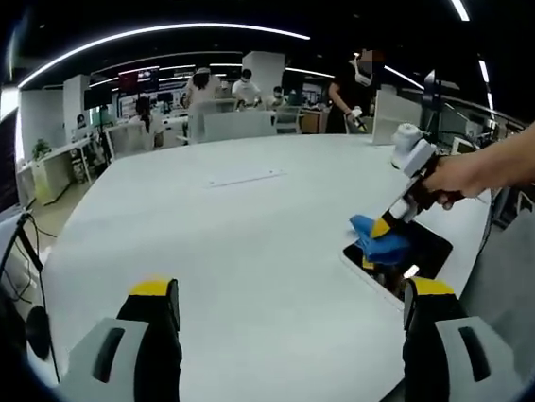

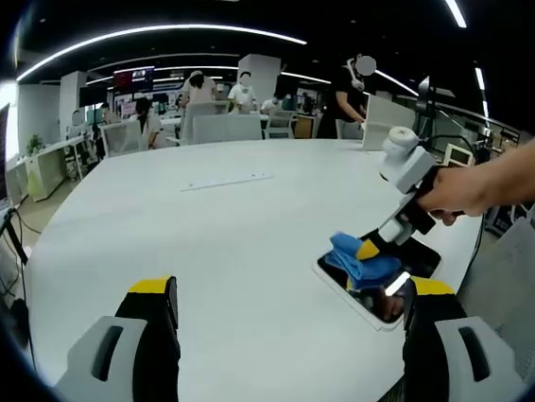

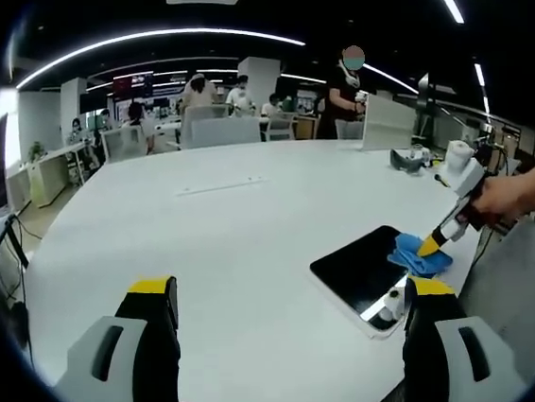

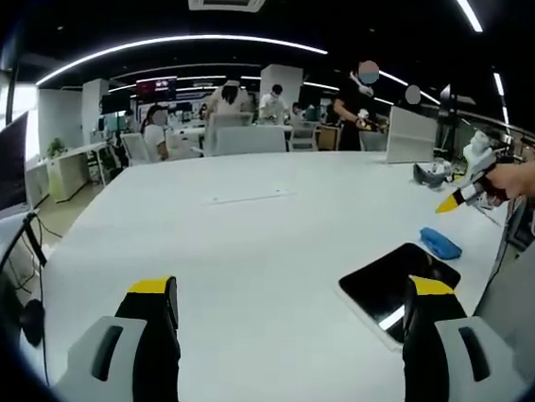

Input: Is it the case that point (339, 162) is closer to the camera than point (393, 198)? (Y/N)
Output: N
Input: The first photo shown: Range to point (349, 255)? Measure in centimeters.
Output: 31.6
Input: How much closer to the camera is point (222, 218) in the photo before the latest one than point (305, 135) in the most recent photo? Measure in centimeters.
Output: 268.6
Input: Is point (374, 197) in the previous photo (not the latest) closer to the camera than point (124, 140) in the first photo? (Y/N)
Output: Y
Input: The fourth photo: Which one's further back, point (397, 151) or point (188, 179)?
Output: point (397, 151)
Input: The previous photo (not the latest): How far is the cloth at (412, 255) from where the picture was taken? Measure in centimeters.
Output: 27.4
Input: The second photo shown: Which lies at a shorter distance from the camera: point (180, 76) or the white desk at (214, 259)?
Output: white desk at (214, 259)
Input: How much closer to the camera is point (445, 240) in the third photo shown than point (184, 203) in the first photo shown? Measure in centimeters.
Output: 29.5
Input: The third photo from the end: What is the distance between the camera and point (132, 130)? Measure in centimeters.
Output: 150.4
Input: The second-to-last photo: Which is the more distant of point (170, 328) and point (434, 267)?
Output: point (434, 267)
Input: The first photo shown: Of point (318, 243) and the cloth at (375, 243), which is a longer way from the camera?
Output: point (318, 243)
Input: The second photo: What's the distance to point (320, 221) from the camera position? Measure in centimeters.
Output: 42.5
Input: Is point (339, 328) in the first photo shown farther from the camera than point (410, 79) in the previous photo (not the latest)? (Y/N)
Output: N
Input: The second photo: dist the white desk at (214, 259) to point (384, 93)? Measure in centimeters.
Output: 592.6
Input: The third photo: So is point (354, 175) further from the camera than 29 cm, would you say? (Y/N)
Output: Y
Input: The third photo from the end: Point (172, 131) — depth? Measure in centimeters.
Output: 227.8
